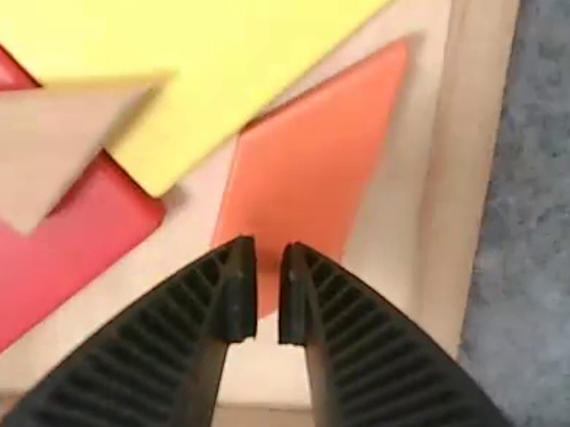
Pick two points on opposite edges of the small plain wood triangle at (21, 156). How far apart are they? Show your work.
Physical size ~ 2.6 cm
Edge pixels: (16, 91), (28, 233)
Size in the image = sqrt((28 - 16)**2 + (233 - 91)**2) = 143 px
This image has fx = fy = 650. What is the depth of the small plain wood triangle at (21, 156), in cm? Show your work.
Depth = focal length * physical size / size in the image = 650 * 2.6 / 143 = 11.8 cm
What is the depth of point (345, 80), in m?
0.117
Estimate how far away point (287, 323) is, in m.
0.112
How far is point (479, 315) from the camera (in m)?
0.141
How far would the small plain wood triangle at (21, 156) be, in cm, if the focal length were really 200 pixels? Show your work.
Depth = focal length * physical size / size in the image = 200 * 2.6 / 143 = 3.6 cm
